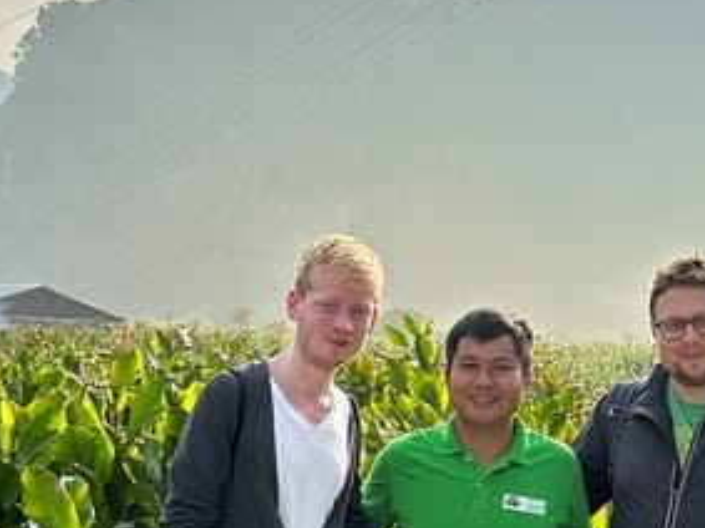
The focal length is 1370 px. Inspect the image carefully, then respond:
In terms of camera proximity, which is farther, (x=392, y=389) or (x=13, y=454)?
(x=392, y=389)

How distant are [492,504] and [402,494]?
0.61ft

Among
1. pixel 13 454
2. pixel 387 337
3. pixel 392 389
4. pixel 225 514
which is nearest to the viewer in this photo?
pixel 225 514

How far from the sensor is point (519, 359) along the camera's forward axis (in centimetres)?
273

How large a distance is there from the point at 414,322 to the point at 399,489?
9.66 ft

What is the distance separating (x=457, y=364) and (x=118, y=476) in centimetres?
131

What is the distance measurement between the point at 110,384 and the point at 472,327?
2026 mm

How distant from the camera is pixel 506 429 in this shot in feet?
8.96

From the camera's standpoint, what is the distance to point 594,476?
2911mm

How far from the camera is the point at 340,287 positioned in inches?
102

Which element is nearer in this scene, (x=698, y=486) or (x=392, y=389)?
(x=698, y=486)

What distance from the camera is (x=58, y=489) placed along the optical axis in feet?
9.62

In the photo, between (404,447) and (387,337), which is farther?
(387,337)

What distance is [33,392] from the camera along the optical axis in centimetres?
476

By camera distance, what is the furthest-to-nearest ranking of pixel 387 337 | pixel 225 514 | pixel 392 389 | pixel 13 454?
pixel 387 337, pixel 392 389, pixel 13 454, pixel 225 514

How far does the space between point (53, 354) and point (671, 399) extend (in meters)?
7.39

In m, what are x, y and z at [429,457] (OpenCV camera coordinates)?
(0.15, 0.39, 2.74)

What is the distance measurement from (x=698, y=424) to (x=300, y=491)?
803mm

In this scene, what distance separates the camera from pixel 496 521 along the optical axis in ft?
8.70

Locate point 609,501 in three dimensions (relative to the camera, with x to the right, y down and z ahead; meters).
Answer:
(0.58, 0.54, 3.04)

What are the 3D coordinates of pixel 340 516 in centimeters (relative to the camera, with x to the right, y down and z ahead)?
(-2, 48, 260)

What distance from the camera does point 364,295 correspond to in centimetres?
262

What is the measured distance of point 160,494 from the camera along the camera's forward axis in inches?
139
